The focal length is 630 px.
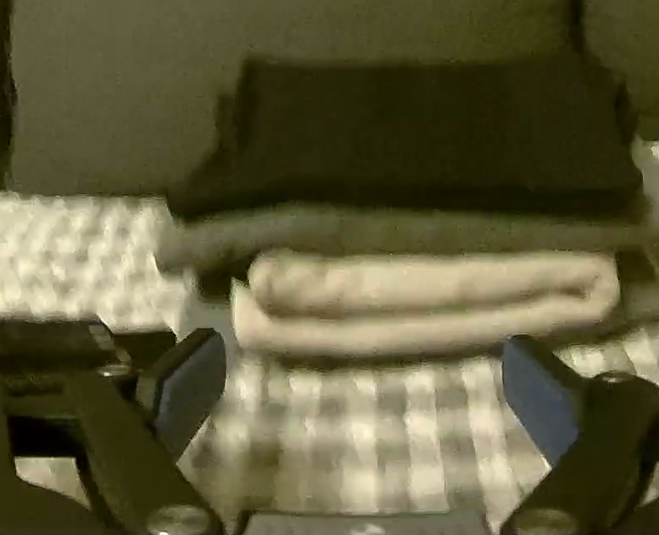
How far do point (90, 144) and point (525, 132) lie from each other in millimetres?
399

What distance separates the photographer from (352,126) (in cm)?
31.9

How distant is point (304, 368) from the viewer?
0.352 metres

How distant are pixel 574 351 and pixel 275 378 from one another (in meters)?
0.167

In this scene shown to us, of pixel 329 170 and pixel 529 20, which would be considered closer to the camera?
pixel 329 170

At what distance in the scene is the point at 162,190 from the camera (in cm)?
53.1

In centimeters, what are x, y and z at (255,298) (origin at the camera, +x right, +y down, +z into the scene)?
(-3.6, 1.5, 30.0)

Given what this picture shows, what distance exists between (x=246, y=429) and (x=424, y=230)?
13.8cm

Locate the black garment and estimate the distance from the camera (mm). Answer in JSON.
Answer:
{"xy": [418, 139], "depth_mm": 292}

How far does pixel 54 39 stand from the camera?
53.2 cm

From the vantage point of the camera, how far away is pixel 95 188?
21.43 inches

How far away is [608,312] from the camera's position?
0.298 meters

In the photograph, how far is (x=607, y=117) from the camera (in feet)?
0.934

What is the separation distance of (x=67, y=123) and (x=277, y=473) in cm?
40.0

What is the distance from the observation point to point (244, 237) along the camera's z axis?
304 mm

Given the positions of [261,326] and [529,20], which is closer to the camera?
[261,326]

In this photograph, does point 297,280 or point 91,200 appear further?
point 91,200

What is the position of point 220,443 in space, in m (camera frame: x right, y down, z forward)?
(-0.056, 0.091, 0.310)
